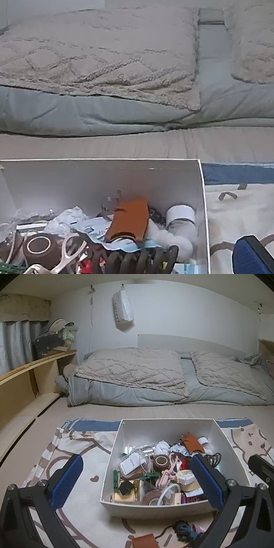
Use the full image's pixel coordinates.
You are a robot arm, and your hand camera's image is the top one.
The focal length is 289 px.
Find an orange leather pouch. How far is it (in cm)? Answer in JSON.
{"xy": [129, 219], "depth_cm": 34.2}
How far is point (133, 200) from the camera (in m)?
0.385
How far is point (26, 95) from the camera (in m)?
0.742
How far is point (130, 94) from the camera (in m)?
0.719
